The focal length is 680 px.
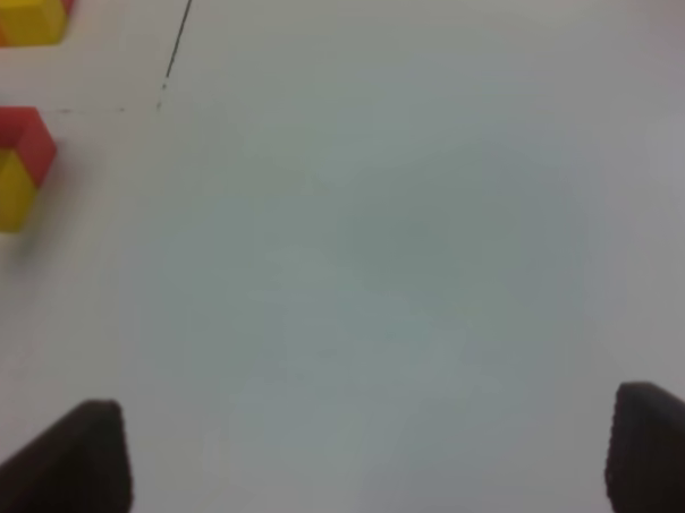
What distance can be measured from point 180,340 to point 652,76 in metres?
0.408

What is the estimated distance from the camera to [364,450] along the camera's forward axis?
359 mm

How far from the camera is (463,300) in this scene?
0.415 m

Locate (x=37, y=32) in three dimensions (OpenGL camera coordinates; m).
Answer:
(-0.260, 0.192, -0.586)

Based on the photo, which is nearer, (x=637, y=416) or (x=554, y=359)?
(x=637, y=416)

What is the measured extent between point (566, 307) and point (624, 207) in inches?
3.70

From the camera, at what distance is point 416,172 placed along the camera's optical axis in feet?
1.587

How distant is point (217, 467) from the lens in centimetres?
35.7

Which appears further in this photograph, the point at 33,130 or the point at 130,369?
the point at 33,130

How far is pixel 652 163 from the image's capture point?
0.480m

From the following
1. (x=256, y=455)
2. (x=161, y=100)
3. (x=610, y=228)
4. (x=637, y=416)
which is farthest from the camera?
(x=161, y=100)

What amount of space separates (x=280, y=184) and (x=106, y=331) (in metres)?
0.155

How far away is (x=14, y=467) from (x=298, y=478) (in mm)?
273

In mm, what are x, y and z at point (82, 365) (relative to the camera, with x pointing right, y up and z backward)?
(-151, -63, -398)

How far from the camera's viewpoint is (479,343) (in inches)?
15.59

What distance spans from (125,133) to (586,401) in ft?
1.228

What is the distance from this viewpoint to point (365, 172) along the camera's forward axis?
0.486 metres

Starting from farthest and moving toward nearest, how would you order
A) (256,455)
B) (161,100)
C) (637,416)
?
(161,100), (256,455), (637,416)

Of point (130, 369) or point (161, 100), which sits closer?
point (130, 369)

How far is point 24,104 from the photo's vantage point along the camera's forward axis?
0.547 meters

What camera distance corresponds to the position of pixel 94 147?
0.513 m

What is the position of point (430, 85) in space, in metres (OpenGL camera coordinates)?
(0.070, 0.136, -0.543)
